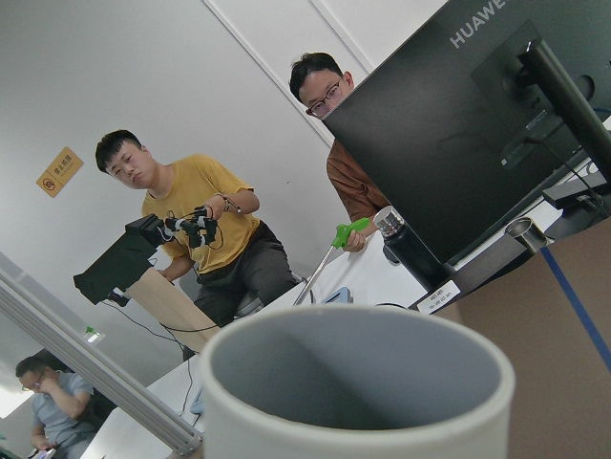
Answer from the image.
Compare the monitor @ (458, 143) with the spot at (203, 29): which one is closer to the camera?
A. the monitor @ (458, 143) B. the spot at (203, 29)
A
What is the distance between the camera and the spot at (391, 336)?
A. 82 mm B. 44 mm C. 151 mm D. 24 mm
C
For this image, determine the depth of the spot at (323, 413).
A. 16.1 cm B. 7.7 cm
A
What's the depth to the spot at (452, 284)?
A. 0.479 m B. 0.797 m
B
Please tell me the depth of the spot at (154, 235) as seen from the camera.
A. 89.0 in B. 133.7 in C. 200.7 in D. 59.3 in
D
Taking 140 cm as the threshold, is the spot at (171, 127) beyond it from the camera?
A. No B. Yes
B
